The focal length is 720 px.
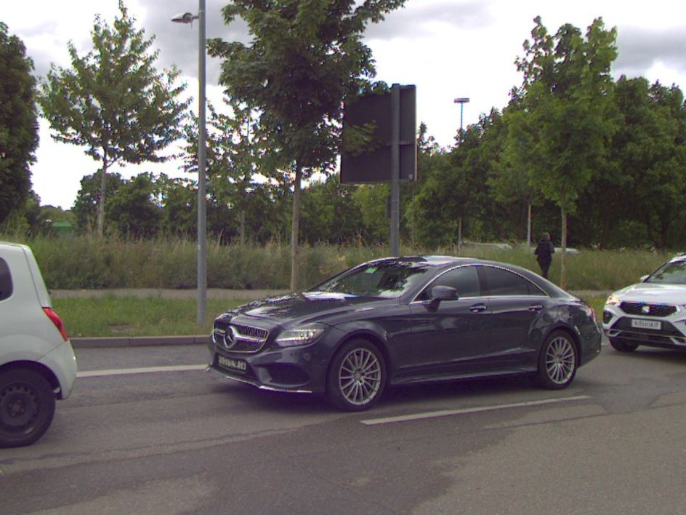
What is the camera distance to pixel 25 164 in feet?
73.6

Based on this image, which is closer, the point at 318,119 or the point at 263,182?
the point at 318,119

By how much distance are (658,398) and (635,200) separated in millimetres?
32713

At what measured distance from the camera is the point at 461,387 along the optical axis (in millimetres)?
7871

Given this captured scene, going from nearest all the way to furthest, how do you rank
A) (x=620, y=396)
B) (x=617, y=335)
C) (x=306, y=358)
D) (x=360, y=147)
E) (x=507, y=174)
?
(x=306, y=358), (x=620, y=396), (x=617, y=335), (x=360, y=147), (x=507, y=174)

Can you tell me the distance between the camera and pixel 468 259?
82.4ft

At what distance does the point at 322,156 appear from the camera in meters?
14.3

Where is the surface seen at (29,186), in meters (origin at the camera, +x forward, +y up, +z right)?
(22.83, 2.31, -10.59)

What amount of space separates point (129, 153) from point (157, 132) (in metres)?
1.11

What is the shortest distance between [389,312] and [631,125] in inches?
1273

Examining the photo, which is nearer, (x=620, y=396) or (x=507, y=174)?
(x=620, y=396)

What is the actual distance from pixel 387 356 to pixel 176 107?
1346cm

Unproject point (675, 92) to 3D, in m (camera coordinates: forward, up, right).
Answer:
(41.99, 8.52, 17.38)

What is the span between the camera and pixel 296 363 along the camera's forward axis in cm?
642

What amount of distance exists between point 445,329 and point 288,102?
6.31 m

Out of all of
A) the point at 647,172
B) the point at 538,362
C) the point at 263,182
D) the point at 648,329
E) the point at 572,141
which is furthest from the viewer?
the point at 647,172

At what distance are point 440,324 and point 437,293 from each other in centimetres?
29

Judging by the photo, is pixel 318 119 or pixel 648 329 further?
pixel 318 119

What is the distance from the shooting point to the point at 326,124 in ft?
41.7

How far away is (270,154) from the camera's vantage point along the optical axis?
1339 cm

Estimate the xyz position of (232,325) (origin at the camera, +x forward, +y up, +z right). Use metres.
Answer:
(6.83, -0.63, -1.07)

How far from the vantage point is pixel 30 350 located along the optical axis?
485cm

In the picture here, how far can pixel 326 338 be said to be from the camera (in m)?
6.51
